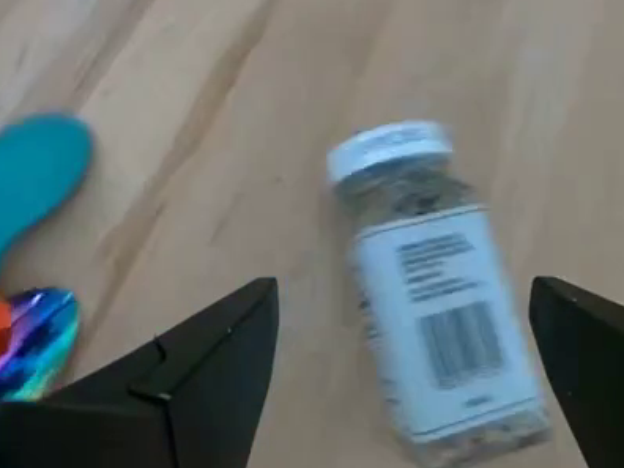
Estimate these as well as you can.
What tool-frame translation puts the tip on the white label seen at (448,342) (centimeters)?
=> right 1.7, then down 3.3, then forward 2.9
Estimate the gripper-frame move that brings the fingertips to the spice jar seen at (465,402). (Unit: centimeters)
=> right 2.1, then down 4.7, then forward 2.0
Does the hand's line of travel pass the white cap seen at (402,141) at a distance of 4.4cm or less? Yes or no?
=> yes
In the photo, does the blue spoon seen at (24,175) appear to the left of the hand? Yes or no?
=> yes
